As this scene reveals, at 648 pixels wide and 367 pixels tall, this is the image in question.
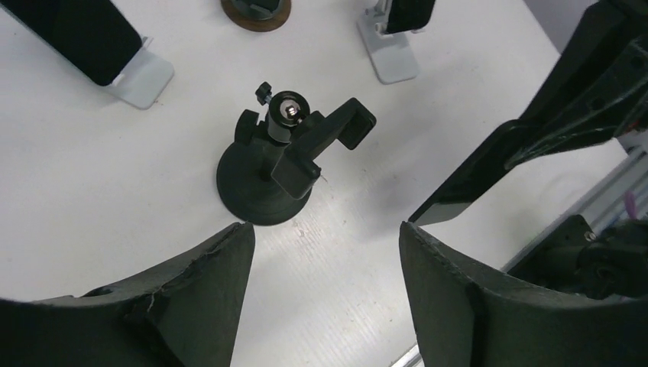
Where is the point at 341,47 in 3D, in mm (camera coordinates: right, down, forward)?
(18, -195, 460)

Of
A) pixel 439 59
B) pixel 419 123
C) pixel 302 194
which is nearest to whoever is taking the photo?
pixel 302 194

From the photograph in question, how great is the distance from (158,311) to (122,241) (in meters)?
0.332

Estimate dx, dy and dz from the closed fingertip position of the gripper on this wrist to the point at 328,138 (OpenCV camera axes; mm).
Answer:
(2, -49, 60)

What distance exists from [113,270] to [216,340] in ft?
0.994

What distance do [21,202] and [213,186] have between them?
185mm

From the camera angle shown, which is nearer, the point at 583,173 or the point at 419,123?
the point at 419,123

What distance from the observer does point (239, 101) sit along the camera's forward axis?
40.8 cm

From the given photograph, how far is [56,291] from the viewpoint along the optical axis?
1.059 ft

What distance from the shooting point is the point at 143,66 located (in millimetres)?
381

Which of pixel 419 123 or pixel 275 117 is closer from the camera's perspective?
pixel 275 117

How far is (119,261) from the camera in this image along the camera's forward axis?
13.42 inches

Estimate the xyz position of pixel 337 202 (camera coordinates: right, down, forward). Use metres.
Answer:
(0.011, 0.020, 0.412)

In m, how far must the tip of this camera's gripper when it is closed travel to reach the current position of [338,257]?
0.258

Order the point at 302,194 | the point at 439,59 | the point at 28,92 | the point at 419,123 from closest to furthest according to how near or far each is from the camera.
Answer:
the point at 302,194 → the point at 28,92 → the point at 419,123 → the point at 439,59

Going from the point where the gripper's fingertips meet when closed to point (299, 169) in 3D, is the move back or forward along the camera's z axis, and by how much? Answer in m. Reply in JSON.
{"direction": "forward", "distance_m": 0.045}

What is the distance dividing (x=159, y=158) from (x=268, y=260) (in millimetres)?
168

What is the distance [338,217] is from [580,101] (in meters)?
0.262

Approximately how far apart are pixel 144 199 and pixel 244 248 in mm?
279

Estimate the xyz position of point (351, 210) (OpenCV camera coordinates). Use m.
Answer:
(0.029, 0.029, 0.415)

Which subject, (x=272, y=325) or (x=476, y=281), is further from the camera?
(x=272, y=325)

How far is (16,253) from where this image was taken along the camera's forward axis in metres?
0.321

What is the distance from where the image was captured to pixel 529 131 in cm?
25.4

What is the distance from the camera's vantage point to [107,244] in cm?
34.2

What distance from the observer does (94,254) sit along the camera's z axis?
0.337 m

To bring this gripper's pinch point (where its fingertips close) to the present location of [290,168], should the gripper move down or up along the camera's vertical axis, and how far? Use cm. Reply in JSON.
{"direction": "up", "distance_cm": 2.9}

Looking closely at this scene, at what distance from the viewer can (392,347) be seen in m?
0.392
